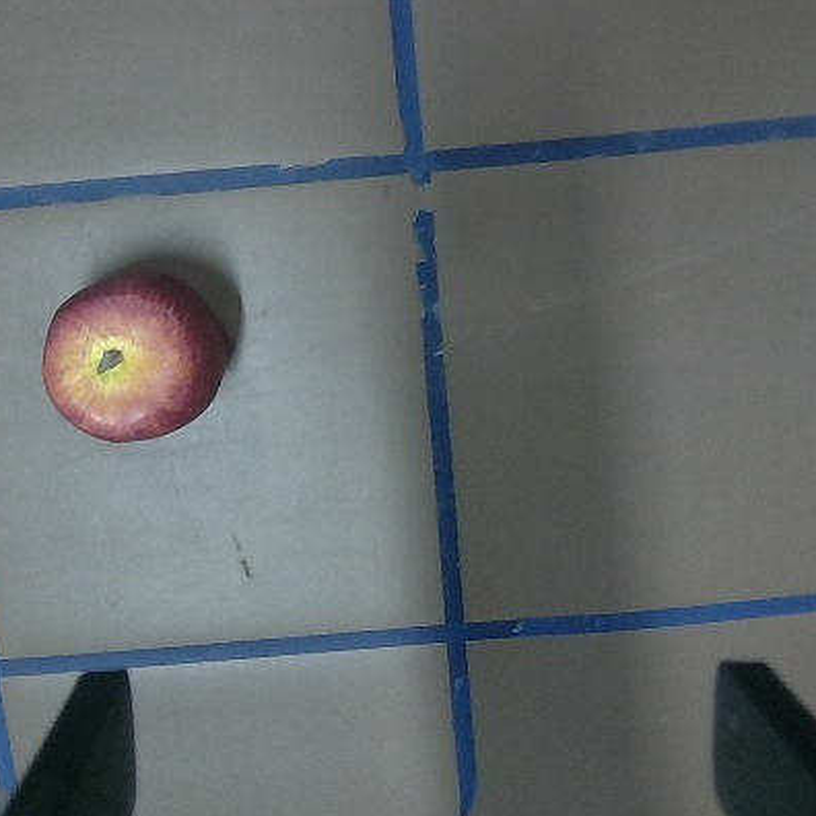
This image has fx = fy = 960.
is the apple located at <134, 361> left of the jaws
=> yep
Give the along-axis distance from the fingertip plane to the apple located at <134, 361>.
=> 24.1 centimetres
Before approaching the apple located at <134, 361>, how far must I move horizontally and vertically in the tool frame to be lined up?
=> left: 10.1 centimetres, up: 2.3 centimetres
